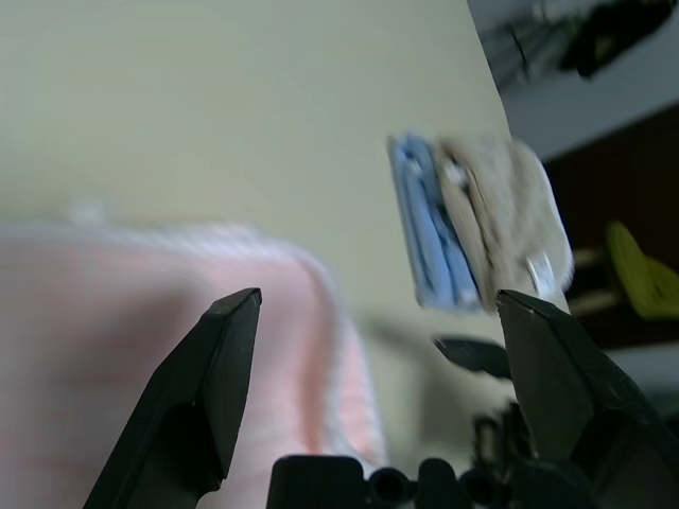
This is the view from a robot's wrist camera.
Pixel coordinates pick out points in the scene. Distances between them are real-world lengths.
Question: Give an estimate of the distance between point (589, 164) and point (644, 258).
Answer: Close to 0.525 metres.

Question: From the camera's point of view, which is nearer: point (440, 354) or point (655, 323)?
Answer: Pretty sure it's point (440, 354).

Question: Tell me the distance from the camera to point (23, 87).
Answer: Approximately 0.201 metres.

